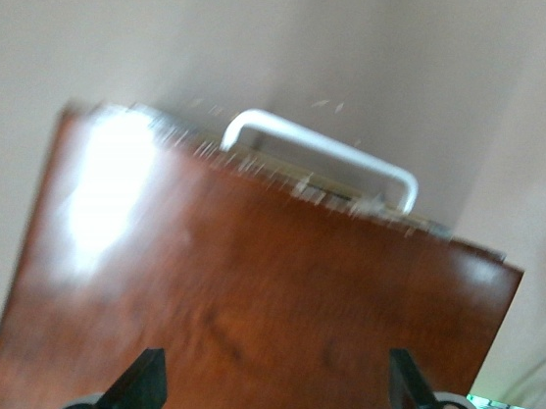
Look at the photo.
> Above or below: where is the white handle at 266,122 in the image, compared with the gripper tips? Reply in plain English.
In the image, the white handle at 266,122 is above the gripper tips.
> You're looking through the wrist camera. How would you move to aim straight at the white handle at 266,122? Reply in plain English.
Needs 2 cm left and 12 cm up to point at the white handle at 266,122.
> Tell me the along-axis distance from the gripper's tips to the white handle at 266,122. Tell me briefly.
14 cm forward.
